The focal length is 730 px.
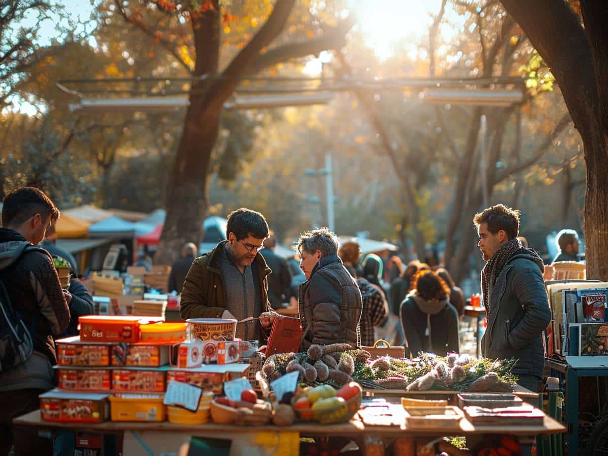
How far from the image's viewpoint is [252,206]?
53.0 metres

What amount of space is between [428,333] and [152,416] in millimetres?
4385

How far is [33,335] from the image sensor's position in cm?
426

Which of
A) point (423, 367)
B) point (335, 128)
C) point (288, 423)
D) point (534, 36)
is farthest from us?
point (335, 128)

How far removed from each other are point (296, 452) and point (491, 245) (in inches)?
88.3

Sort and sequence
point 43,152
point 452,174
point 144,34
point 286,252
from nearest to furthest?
point 43,152, point 144,34, point 286,252, point 452,174

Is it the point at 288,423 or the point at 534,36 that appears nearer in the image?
the point at 288,423

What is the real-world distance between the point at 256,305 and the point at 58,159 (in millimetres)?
9179

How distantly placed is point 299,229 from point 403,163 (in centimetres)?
2563

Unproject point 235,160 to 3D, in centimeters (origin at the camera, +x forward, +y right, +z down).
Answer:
(2926, -277, -272)

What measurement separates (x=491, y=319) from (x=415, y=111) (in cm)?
2334

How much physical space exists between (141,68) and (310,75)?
5779mm

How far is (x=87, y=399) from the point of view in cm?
386

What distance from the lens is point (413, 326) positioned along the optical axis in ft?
25.4

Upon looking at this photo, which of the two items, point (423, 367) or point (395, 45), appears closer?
point (423, 367)

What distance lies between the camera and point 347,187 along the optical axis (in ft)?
192

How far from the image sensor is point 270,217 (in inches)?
2101

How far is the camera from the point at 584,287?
18.3 ft

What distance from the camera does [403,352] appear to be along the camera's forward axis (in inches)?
230

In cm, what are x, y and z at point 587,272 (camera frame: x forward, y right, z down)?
(698, 275, 43)

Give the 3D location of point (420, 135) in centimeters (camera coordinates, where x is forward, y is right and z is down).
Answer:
(2873, 463, -369)

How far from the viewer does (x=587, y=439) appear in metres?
5.42

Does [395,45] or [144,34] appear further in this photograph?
[395,45]
